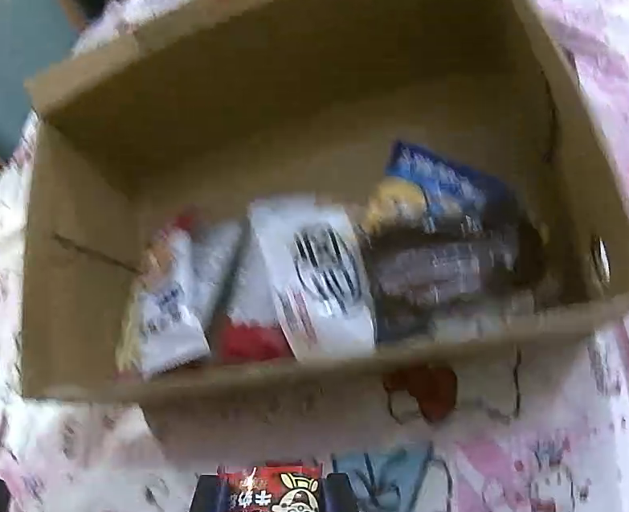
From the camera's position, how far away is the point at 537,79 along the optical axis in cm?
21.1

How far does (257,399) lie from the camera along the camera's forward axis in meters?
0.277

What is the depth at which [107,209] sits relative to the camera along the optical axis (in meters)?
0.323

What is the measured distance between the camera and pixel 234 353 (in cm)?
26.6

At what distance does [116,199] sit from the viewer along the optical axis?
33.6 cm

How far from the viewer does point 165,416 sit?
0.956ft

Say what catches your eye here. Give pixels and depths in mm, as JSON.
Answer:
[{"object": "small red snack packet", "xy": [271, 509], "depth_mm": 101}]

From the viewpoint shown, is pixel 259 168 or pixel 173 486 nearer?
pixel 173 486

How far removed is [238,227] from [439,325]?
148 millimetres

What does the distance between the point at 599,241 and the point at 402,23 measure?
0.161 m

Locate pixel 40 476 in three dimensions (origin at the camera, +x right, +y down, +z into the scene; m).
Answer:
(-0.203, 0.154, 0.297)

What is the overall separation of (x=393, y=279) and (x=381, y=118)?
127mm

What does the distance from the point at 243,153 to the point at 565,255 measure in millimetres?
218

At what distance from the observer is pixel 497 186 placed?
0.856 feet

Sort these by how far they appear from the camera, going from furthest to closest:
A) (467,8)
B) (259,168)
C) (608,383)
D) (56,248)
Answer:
(259,168) → (56,248) → (467,8) → (608,383)

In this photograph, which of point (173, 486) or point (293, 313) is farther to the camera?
point (173, 486)

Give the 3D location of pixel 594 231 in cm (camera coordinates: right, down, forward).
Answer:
(11.6, -1.6, 18.3)

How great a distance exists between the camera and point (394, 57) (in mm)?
285
